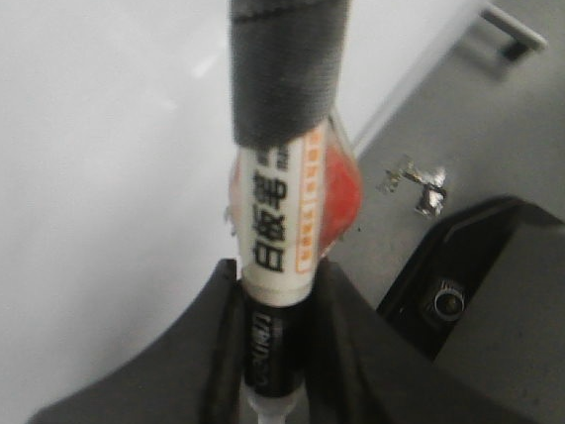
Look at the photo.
Compare the spot at pixel (43,320) with the spot at pixel (445,118): which one is closer to the camera? The spot at pixel (43,320).
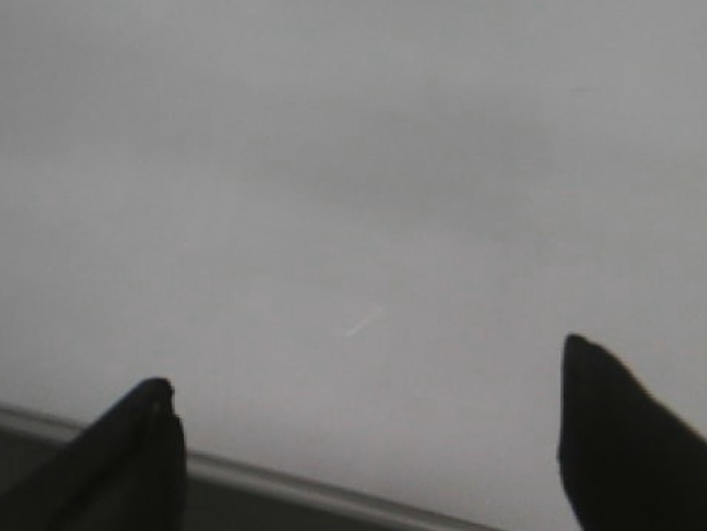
Compare the spot at pixel (24,66) with the spot at pixel (535,18): which one is closer to the camera? The spot at pixel (535,18).
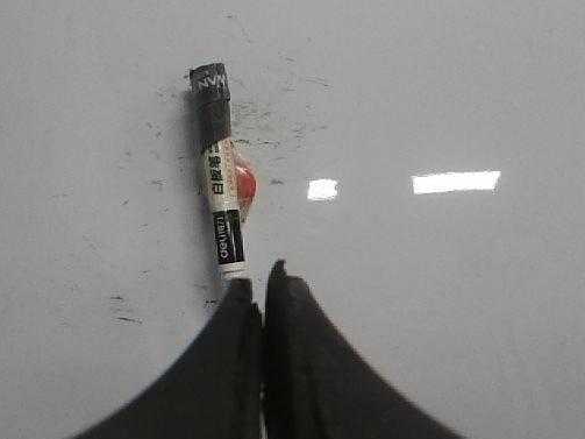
Compare the spot at pixel (199,389) with the spot at pixel (80,419): which one is closer to the camera? The spot at pixel (199,389).
